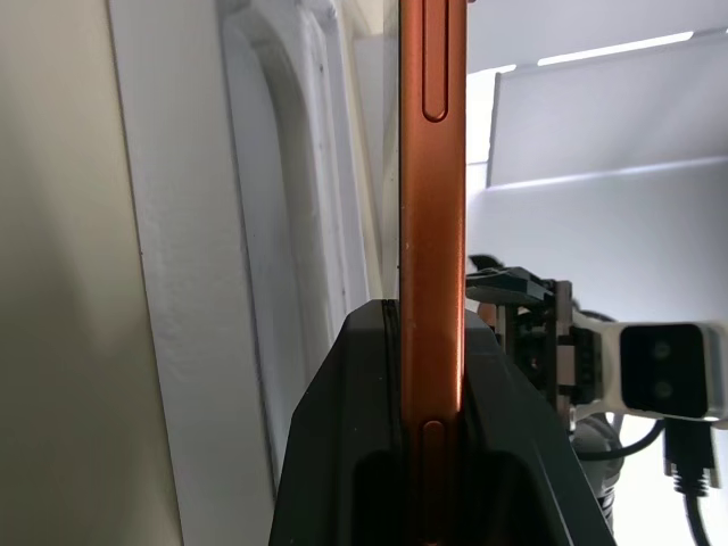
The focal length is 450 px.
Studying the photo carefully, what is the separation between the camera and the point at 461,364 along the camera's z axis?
2.51 inches

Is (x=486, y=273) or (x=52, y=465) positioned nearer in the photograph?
(x=52, y=465)

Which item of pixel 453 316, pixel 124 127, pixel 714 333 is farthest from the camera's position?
pixel 714 333

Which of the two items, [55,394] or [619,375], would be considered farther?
[619,375]

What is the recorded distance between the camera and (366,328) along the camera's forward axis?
79mm

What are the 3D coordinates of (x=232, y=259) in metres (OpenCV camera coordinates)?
(-0.029, -0.003, 0.099)

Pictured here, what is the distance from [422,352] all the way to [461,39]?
0.046 meters

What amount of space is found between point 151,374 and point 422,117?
0.241 ft

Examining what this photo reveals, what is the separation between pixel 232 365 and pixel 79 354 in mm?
31

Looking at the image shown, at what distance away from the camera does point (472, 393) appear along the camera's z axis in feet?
0.217

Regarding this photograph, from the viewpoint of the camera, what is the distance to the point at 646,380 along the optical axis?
8.13 inches

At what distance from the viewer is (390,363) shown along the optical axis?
2.85 inches

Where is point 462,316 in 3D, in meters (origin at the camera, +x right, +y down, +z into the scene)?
(0.014, 0.006, 0.063)

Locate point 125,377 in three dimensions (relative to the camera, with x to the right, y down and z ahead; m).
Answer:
(-0.047, 0.020, 0.087)

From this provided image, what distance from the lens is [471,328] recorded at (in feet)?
0.262

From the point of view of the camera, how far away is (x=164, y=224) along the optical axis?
0.095 metres

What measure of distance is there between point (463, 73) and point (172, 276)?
0.229 ft

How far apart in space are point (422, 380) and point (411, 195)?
1.03 inches

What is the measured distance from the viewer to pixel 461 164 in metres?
0.065

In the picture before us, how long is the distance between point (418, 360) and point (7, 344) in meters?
0.062

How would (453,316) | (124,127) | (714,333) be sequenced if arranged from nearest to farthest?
(453,316) → (124,127) → (714,333)

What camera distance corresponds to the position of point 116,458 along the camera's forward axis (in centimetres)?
8.4

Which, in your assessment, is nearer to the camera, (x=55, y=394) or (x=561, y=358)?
(x=55, y=394)
